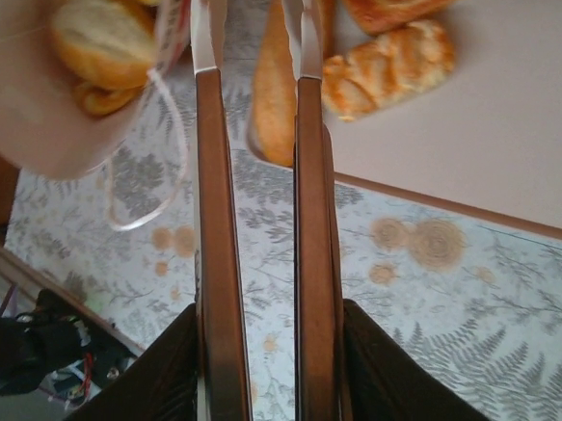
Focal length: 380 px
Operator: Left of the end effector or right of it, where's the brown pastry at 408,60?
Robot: Right.
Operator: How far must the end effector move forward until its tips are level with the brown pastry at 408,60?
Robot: 24.5cm.
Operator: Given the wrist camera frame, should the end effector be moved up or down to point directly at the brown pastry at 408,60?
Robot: Up.
